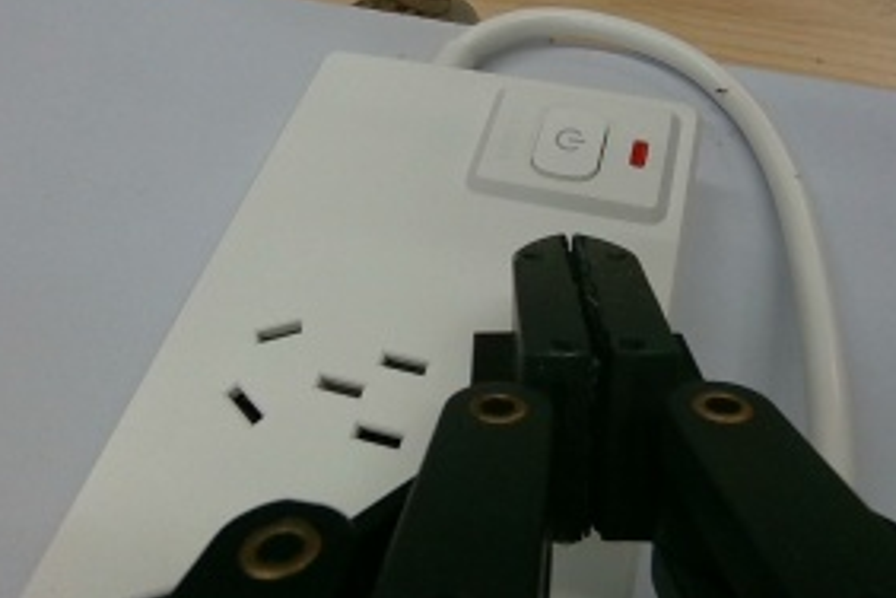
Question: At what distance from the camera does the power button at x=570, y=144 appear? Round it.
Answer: 14 centimetres

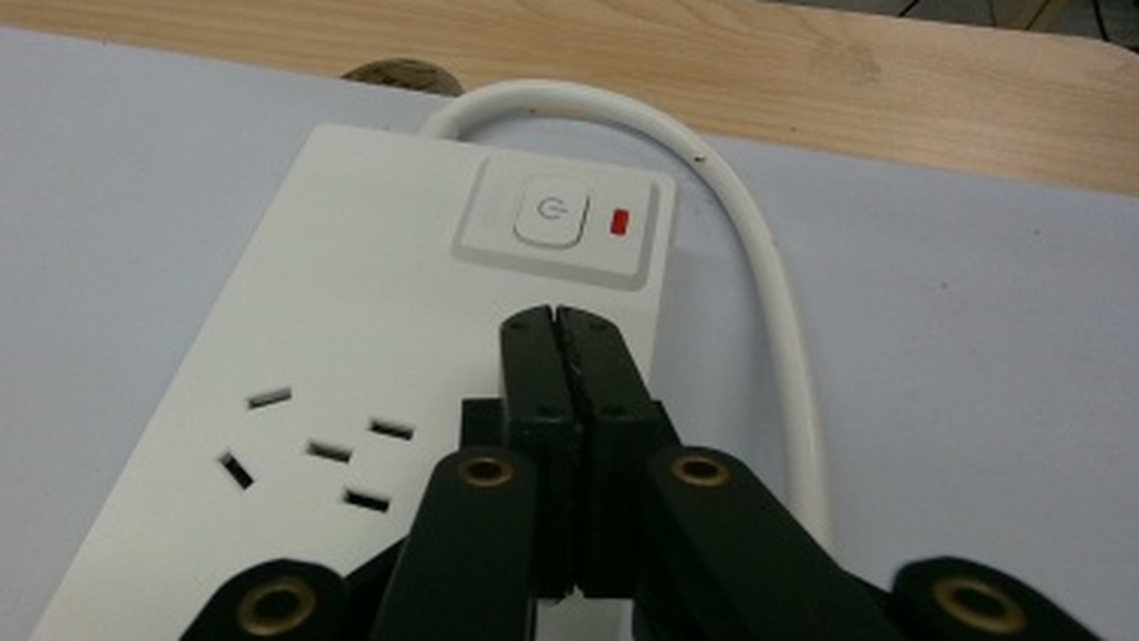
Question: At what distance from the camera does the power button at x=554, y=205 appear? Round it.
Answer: 14 centimetres

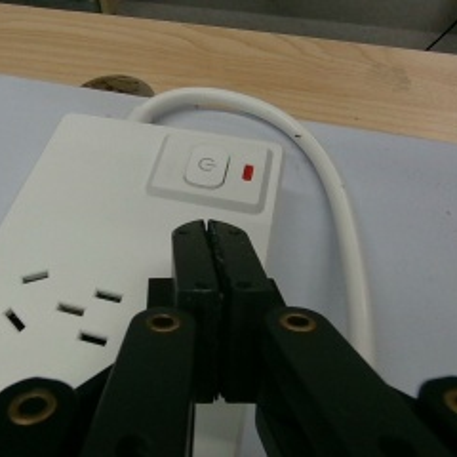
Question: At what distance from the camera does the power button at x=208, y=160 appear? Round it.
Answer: 14 centimetres

